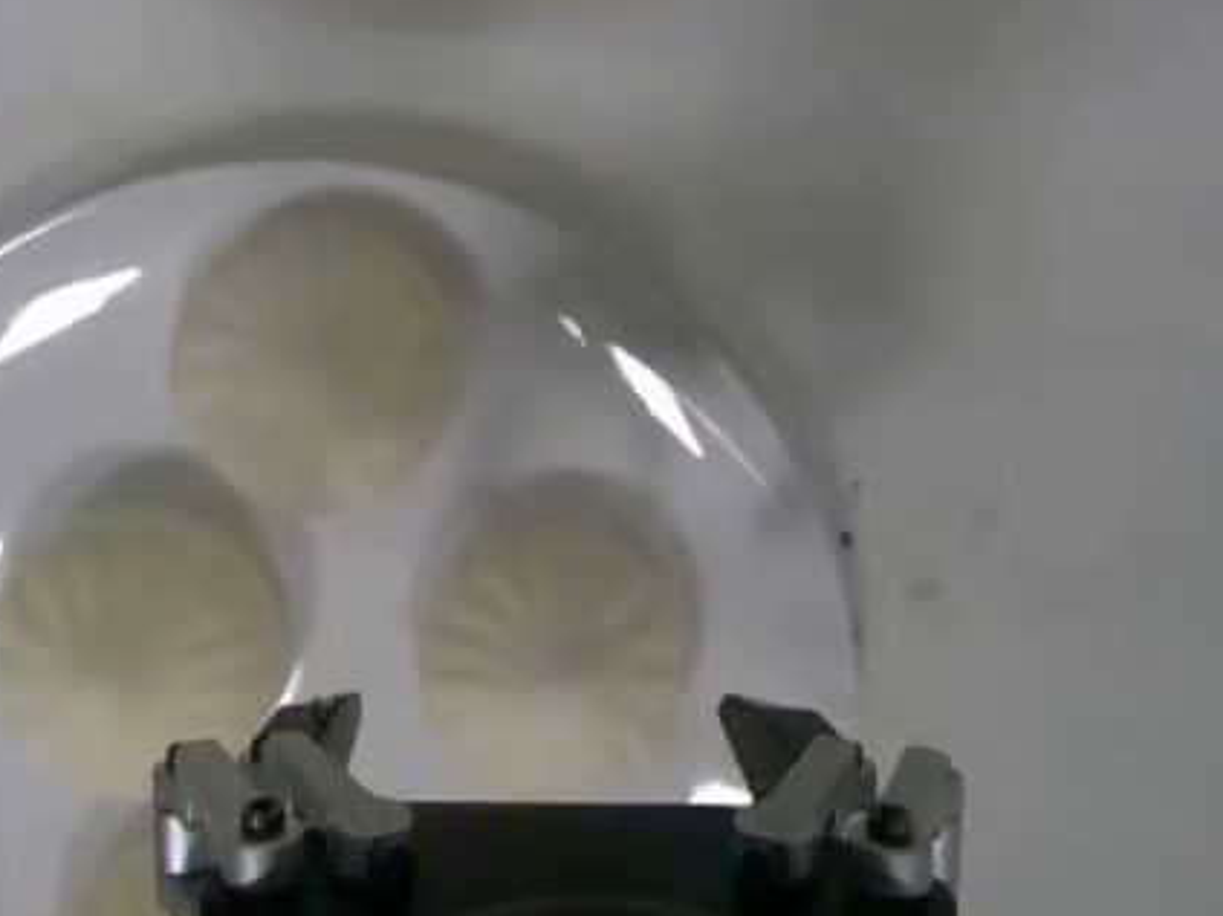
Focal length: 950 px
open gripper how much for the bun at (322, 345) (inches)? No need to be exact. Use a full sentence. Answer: The width of the bun at (322, 345) is 3 in.
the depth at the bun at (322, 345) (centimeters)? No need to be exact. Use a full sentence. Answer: From the lens, the bun at (322, 345) is about 26 cm away.
